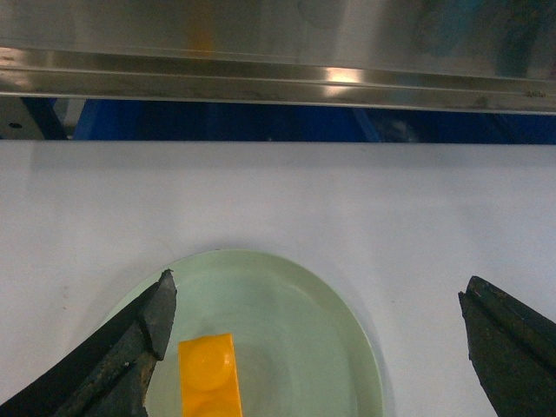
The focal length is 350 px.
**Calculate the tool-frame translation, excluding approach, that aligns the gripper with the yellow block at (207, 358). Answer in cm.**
It's 4.7 cm left and 7.7 cm down in the gripper's frame.

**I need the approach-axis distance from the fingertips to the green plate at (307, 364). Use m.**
Roughly 0.076 m.

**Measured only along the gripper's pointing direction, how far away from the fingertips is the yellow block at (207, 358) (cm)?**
Around 3.8 cm to go.

